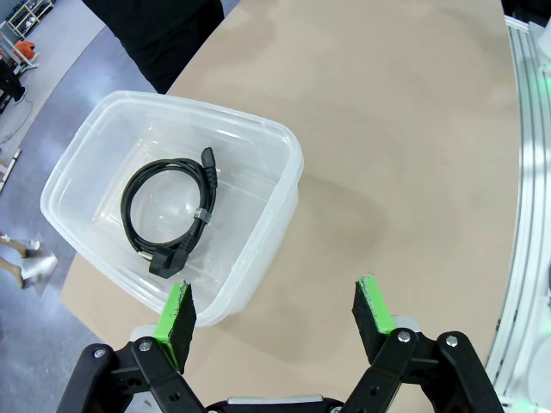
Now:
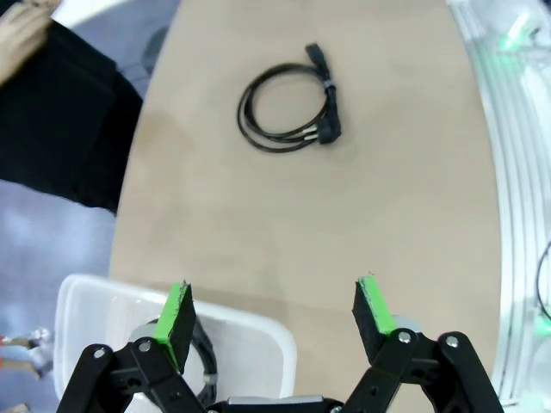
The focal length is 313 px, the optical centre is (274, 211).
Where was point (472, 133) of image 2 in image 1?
[502, 91]
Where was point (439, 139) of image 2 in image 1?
[472, 86]
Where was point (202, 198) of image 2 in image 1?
[255, 81]
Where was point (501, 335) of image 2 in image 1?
[506, 314]
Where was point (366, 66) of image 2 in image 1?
[421, 27]
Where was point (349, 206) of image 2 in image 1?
[382, 109]
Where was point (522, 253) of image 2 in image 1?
[538, 237]
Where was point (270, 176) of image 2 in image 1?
[319, 76]
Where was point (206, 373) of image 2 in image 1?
[200, 207]
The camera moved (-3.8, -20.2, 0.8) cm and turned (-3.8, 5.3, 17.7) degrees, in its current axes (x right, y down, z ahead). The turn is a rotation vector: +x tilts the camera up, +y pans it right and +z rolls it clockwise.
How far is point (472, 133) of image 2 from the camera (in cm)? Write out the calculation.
In image 1: (502, 91)
Lens distortion: too large to triangulate
Depth ≈ 38.7 cm
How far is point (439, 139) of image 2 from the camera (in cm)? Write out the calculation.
In image 1: (472, 86)
Lens distortion: too large to triangulate
Depth ≈ 39.8 cm
